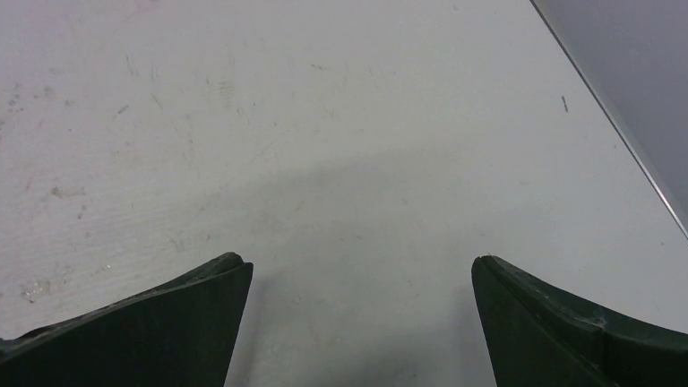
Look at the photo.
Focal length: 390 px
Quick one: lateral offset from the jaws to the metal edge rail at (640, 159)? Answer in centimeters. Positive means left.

-20.1

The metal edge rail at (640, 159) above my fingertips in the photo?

yes

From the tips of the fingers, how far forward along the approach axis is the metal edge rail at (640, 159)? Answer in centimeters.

12.8

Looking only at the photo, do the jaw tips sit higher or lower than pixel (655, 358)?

higher

